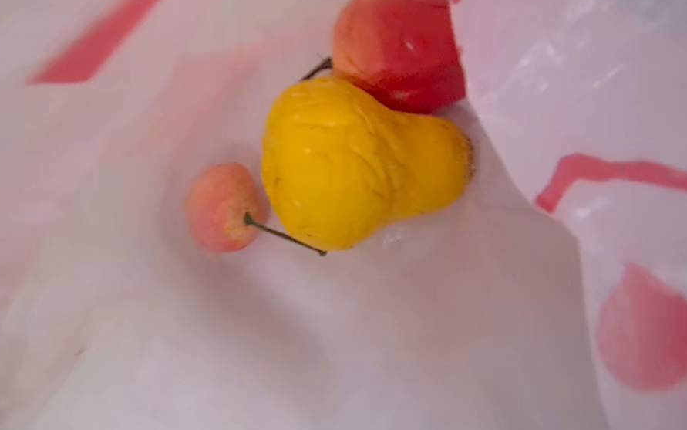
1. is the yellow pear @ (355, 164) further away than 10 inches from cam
No.
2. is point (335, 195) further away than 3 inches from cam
Yes.
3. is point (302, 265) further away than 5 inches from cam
Yes.
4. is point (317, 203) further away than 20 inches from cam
No.
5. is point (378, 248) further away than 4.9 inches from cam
Yes.
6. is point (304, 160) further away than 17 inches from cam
No.
